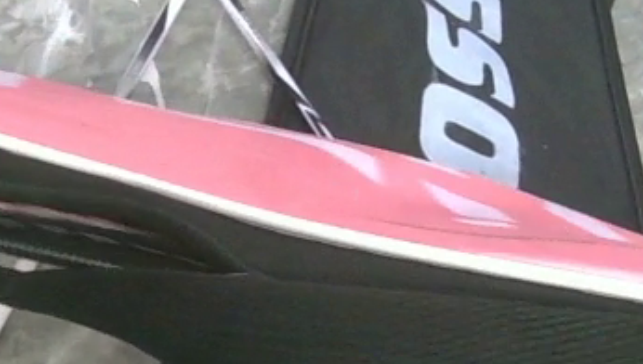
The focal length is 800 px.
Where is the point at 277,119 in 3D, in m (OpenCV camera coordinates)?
(-0.020, -0.026, 0.354)

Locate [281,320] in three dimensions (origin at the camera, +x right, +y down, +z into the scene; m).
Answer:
(-0.007, 0.023, 0.130)

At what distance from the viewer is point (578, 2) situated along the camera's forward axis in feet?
1.466

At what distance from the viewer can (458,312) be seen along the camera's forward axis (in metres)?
0.131

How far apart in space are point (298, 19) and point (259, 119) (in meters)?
0.052

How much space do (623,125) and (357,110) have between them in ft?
0.462

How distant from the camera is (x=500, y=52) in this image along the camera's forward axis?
41.9 centimetres

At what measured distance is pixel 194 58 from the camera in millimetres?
360

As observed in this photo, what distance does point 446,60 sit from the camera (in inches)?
15.53

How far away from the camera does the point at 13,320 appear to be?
287mm

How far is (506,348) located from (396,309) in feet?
0.060

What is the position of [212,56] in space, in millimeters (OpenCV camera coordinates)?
(-49, -55, 364)

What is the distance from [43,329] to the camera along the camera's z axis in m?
0.290

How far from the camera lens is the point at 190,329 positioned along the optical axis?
132 millimetres

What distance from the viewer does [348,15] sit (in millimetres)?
388
